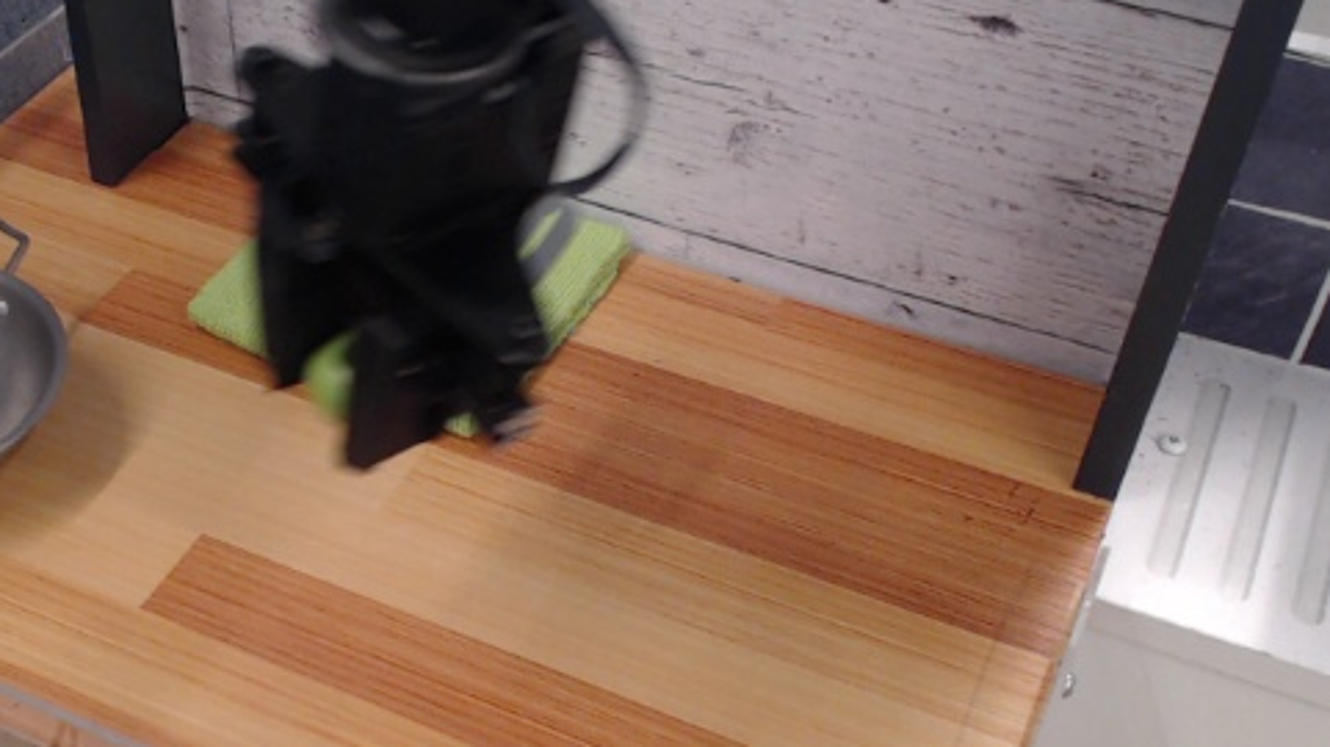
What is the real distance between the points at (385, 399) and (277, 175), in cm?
5.6
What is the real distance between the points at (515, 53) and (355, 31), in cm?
3.1
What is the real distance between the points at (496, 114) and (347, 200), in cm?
3.6
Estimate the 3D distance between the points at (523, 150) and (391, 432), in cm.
6.7
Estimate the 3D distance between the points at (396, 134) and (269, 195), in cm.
5.4
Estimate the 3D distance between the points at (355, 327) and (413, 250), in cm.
6.9
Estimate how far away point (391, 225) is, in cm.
33.5
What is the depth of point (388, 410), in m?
0.359
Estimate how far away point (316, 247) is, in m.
0.371
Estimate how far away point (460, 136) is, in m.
0.328
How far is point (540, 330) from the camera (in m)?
0.328
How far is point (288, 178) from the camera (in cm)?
36.6
